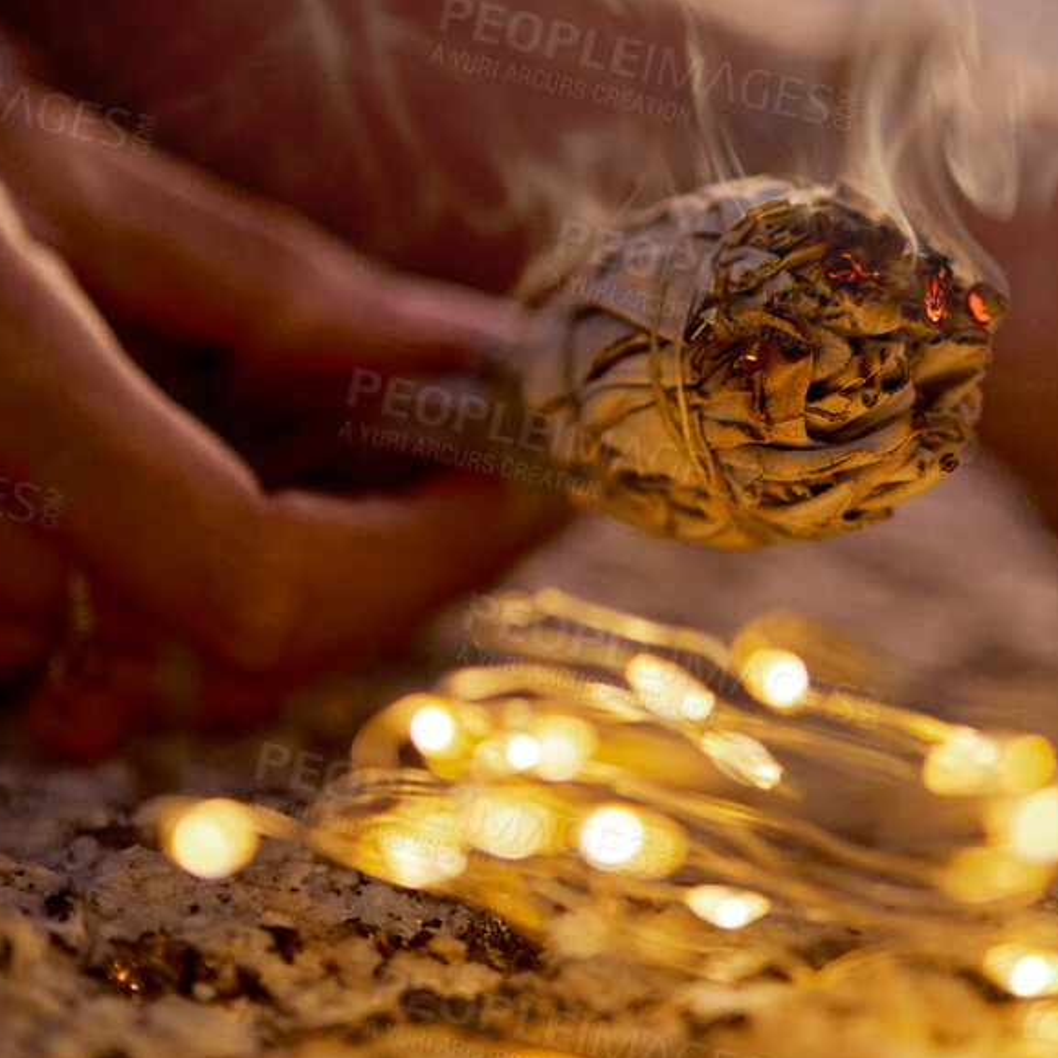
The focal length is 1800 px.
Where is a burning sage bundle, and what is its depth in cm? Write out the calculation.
Location: (758, 363)
Edges: (510, 376), (987, 356)
Apparent size = √((987 − 510)² + (376 − 356)²) = 477 px
True size ≈ 4.9 cm
Distance = focal length × true size ÷ apparent size = 1800 × 4.9 ÷ 477 = 18.5 cm
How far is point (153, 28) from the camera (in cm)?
29.5
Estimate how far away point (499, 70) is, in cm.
29.7
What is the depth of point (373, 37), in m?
0.29
